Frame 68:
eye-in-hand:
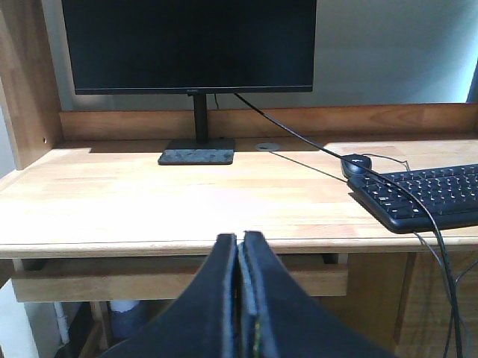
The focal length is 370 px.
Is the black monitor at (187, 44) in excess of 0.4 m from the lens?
Yes
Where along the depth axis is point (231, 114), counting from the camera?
Roughly 1.019 m
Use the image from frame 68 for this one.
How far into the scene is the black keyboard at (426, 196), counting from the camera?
Roughly 0.614 m
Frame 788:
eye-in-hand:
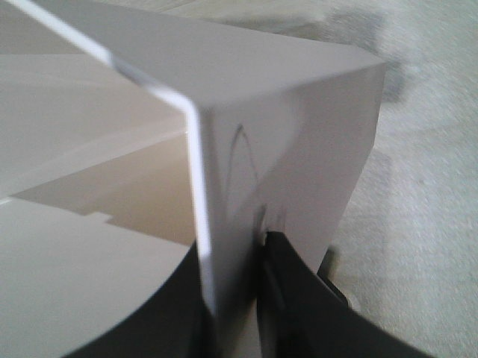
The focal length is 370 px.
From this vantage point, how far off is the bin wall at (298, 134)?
Roughly 0.121 m
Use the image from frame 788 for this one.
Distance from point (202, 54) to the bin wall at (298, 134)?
Roughly 0.040 m
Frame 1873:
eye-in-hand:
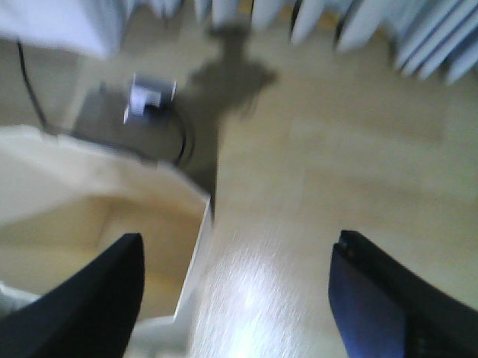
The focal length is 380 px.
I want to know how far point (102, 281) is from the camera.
Roughly 0.086 m
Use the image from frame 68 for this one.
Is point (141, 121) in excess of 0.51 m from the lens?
Yes
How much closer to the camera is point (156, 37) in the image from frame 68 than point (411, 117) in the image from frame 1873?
0.224 m
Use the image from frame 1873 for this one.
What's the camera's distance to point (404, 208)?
Roughly 0.970 m
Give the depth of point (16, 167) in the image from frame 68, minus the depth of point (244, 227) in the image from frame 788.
0.733 m
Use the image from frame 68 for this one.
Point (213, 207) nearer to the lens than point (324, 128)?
Yes
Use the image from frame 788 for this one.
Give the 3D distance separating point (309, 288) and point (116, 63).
Roughly 0.065 m
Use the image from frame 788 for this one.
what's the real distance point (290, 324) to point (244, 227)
Roughly 0.030 m
